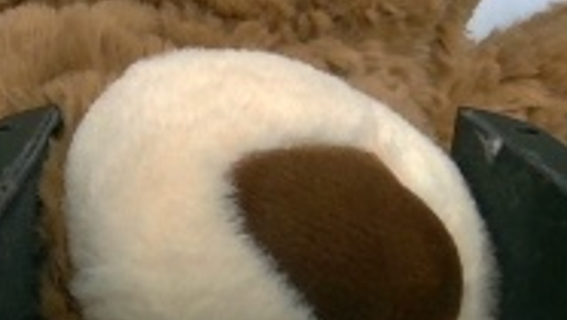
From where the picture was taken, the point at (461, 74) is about one hundred forty-three millimetres away.
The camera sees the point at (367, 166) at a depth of eighty-six millimetres.
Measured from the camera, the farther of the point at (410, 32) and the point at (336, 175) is the point at (410, 32).
